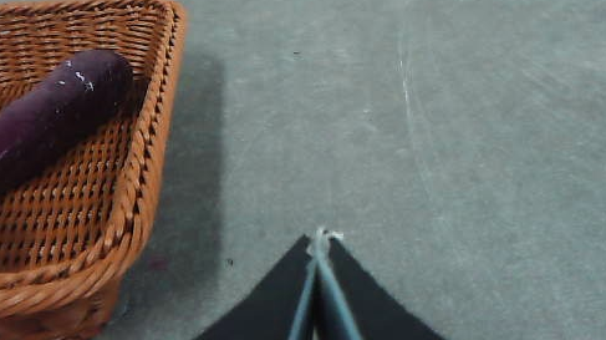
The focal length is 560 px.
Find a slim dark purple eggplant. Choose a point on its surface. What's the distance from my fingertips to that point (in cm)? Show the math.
Where the fingertips would meet: at (322, 247), depth ≈ 13.4 cm
Slim dark purple eggplant: at (85, 90), depth ≈ 33.6 cm
Ahead = object depth − fingertip depth = 33.6 − 13.4 = 20.2 cm
Right of the fingertips ≈ -14.2 cm
Down from the fingertips ≈ -5.5 cm
Total distance = √(ahead² + right² + down²) = √(20.2² + (-14.2)² + (-5.5)²) = 25.3 cm
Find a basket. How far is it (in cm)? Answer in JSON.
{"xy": [66, 234], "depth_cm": 28.6}
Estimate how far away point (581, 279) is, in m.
0.281
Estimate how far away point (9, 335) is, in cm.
22.7
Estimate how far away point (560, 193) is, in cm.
33.7
